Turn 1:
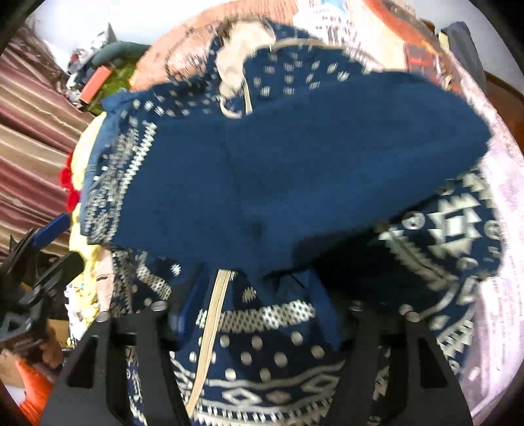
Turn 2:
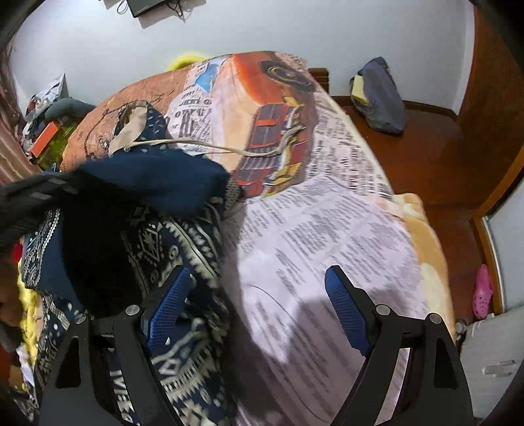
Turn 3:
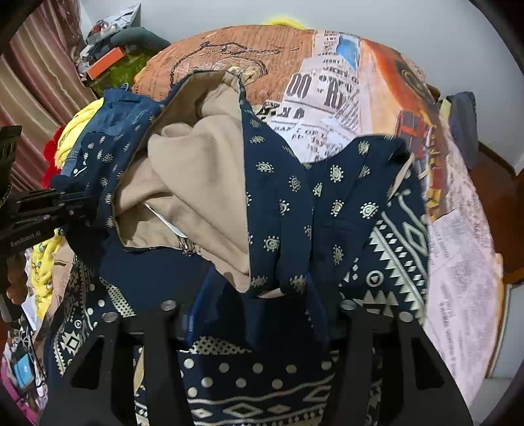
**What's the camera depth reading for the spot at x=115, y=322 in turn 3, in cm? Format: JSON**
{"estimate_cm": 5.8}

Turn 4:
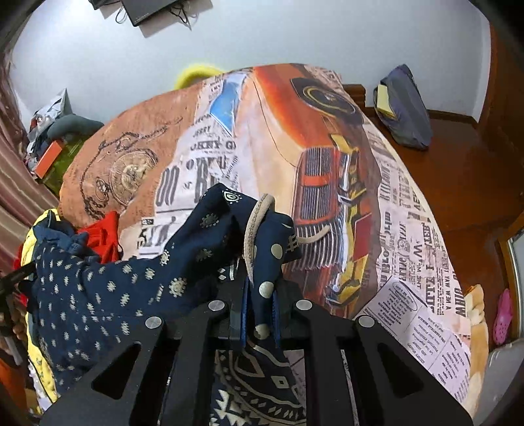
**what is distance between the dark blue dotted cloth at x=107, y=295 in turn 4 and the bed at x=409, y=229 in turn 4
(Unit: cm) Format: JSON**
{"estimate_cm": 31.9}

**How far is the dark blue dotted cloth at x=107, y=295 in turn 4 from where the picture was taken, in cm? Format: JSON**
{"estimate_cm": 13.7}

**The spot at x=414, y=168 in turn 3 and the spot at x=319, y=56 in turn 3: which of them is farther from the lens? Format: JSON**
{"estimate": "spot at x=319, y=56 in turn 3"}

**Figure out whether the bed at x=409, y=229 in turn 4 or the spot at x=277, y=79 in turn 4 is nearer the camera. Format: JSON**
{"estimate": "bed at x=409, y=229 in turn 4"}

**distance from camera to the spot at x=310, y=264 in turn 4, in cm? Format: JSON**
{"estimate_cm": 18.9}

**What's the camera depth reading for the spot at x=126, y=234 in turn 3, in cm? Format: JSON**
{"estimate_cm": 17.2}

